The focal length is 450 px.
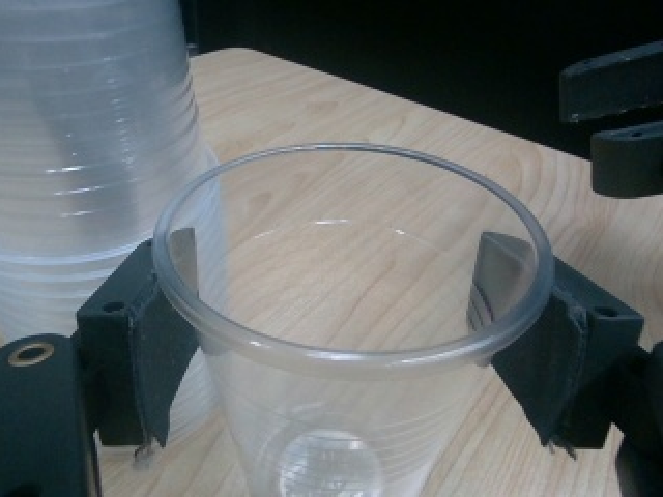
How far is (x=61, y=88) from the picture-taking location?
0.266 ft

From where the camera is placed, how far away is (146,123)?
9.5 cm

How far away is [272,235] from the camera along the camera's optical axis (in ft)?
0.39

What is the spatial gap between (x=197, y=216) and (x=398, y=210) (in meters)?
0.05

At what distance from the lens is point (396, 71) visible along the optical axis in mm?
1096

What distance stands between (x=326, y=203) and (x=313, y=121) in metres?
0.29

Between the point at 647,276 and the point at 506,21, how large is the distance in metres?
0.81

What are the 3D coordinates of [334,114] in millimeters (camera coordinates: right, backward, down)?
(2, -402, -119)

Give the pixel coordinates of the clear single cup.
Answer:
(349, 311)

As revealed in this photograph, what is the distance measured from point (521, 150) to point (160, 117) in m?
0.35

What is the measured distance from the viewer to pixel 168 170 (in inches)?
3.67

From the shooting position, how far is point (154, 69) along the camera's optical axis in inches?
3.67

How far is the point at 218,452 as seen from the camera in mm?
156

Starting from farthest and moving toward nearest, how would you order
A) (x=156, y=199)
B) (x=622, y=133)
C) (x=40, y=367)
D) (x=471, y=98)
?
(x=471, y=98), (x=622, y=133), (x=156, y=199), (x=40, y=367)

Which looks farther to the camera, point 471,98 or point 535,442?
point 471,98

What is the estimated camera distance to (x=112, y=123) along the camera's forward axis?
8.9 centimetres

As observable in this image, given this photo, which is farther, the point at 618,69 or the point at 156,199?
the point at 618,69

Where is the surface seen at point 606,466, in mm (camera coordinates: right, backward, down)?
(100, -173, 80)
